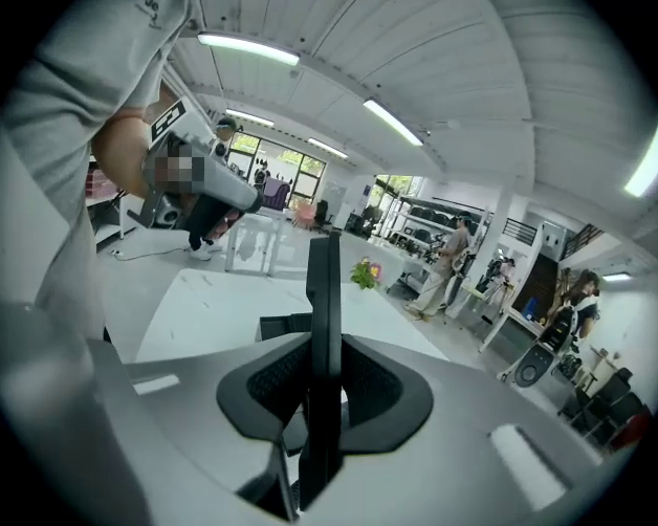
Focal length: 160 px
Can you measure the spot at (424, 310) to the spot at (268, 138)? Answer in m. Just about 6.346 metres.
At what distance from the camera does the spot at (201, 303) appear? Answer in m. Estimated at 0.296 metres.
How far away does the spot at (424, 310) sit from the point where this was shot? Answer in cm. Approximately 214.9 centimetres.
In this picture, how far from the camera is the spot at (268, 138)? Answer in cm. About 427.9 centimetres.
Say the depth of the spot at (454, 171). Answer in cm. Somewhere near 268.8 centimetres.
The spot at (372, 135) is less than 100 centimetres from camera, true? no
